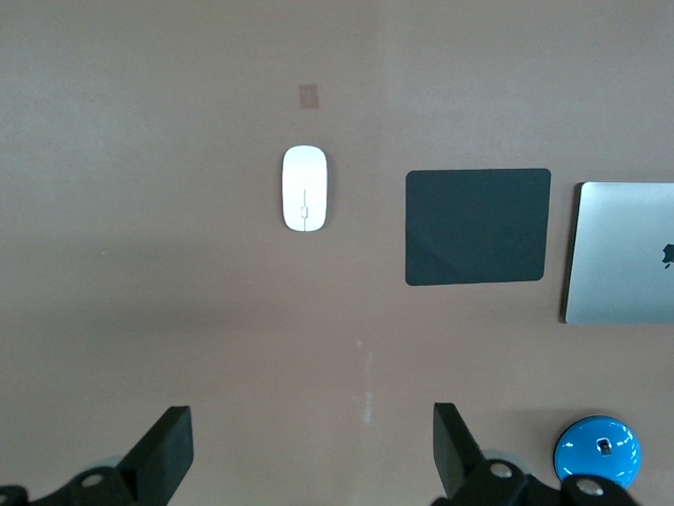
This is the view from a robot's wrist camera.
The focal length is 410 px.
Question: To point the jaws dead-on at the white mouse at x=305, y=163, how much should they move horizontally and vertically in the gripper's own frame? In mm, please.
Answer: 36 millimeters to the left, 153 millimeters up.

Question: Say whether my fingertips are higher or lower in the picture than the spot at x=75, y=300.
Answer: Lower.

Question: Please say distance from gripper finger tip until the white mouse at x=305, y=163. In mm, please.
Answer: Around 424 millimeters.

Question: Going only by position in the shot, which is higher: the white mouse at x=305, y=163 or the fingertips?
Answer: The white mouse at x=305, y=163.

